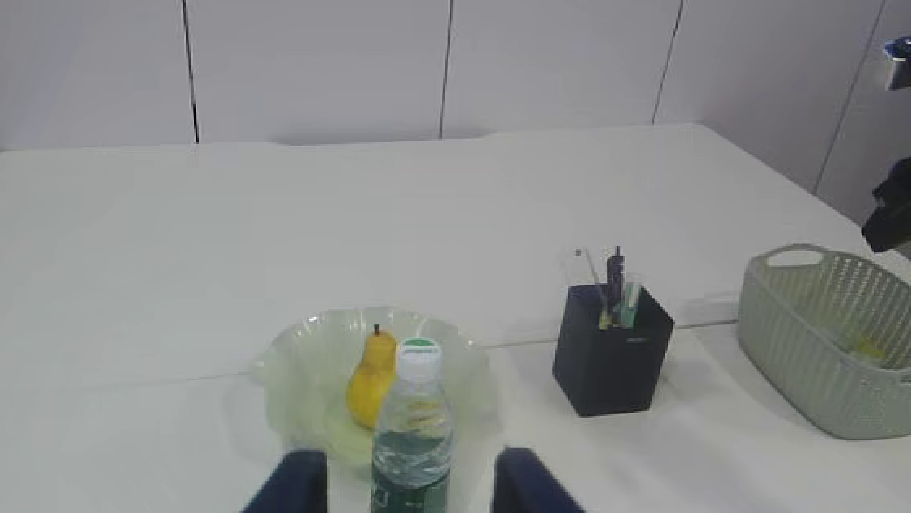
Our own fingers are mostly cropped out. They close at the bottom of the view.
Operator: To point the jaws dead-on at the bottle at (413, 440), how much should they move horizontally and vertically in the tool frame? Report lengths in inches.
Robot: Move the gripper 0.3 in to the right and 8.6 in down.
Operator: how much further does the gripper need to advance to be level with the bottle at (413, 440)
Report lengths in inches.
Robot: 14.9 in in the pointing direction.
